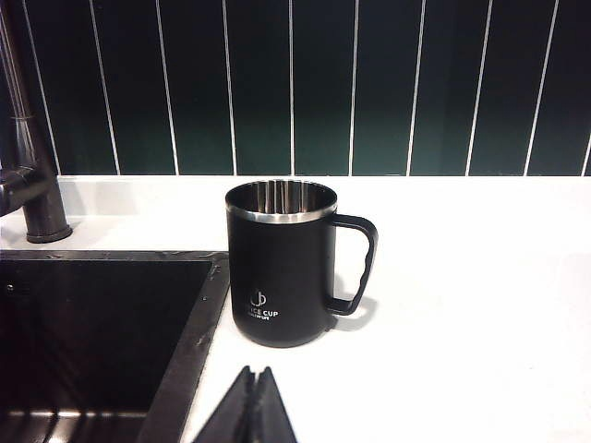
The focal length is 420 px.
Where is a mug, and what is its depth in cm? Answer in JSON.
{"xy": [282, 271], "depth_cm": 28.9}
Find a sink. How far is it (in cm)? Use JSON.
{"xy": [93, 342], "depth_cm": 47.0}
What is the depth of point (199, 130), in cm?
54.0
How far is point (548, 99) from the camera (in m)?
0.52
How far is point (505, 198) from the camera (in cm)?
55.8
